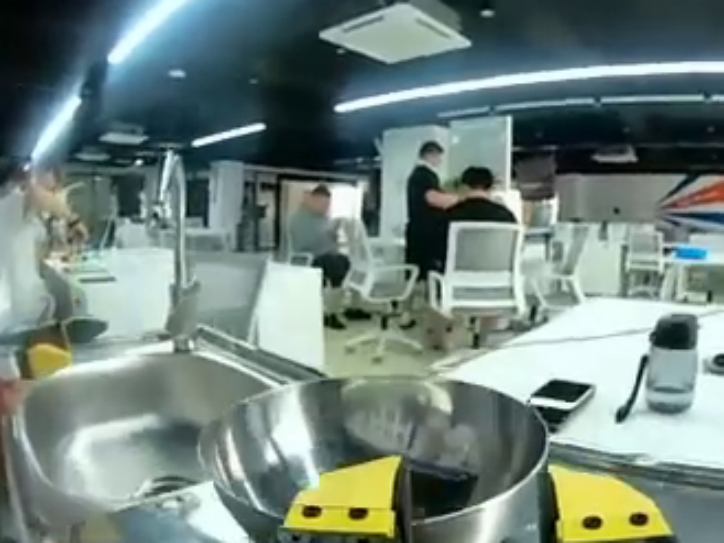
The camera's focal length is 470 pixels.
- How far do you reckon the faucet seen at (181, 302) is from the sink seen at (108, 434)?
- The distance is about 0.8 ft.
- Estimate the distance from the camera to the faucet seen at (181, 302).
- The faucet seen at (181, 302) sits about 2.4 ft away.
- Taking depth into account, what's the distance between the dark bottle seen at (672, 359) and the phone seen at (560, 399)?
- ~0.5 ft
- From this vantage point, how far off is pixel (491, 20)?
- The depth is 10.1 ft.
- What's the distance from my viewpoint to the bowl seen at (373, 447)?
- It's about 1.0 ft away.
